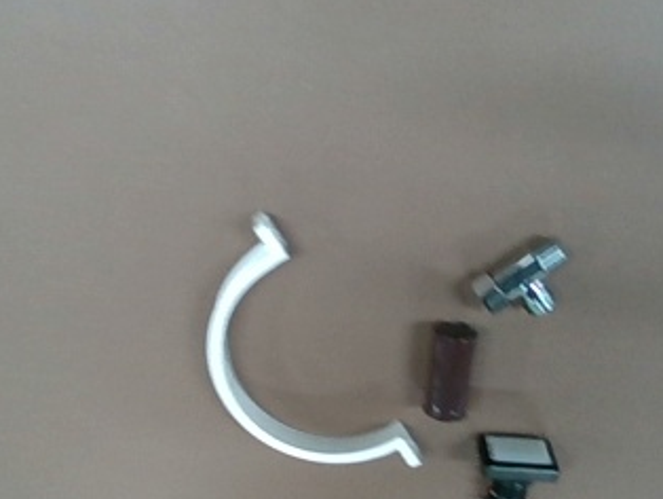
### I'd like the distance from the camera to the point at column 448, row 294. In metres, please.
0.540 m

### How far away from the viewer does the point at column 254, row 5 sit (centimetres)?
48.6 cm

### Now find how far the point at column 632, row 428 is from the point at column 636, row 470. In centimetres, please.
3.5 cm

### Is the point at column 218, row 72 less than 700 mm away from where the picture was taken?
yes

